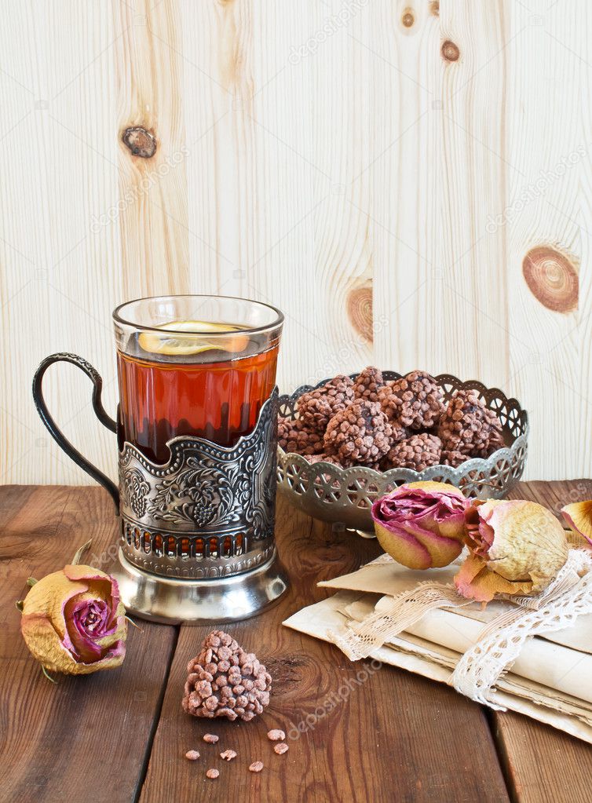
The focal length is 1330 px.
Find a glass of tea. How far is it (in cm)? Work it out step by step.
Position in the image: (192, 454)
Edge pixels: (182, 295), (199, 621)
Size in pixels = √((199 − 182)² + (621 − 295)²) = 326 px
Physical size ≈ 13.5 cm
Distance = focal length × physical size ÷ size in pixels = 1330 × 13.5 ÷ 326 = 55.1 cm
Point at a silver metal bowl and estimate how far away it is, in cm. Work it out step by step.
Position in the image: (371, 484)
Edge pixels: (279, 489), (528, 436)
Size in pixels = √((528 − 279)² + (489 − 436)²) = 255 px
Physical size ≈ 11.4 cm
Distance = focal length × physical size ÷ size in pixels = 1330 × 11.4 ÷ 255 = 59.5 cm
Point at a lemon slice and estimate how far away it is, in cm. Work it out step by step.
Position in the image: (193, 338)
Edge pixels: (138, 340), (248, 337)
Size in pixels = √((248 − 138)² + (340 − 337)²) = 110 px
Physical size ≈ 4.4 cm
Distance = focal length × physical size ÷ size in pixels = 1330 × 4.4 ÷ 110 = 53.2 cm
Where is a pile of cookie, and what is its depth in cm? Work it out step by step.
Position in the image: (390, 423)
Edge pixels: (278, 421), (501, 426)
Size in pixels = √((501 − 278)² + (426 − 421)²) = 223 px
Physical size ≈ 10.3 cm
Distance = focal length × physical size ÷ size in pixels = 1330 × 10.3 ÷ 223 = 61.4 cm
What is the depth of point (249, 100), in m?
0.708
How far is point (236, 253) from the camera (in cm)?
72.5
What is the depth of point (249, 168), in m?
0.716
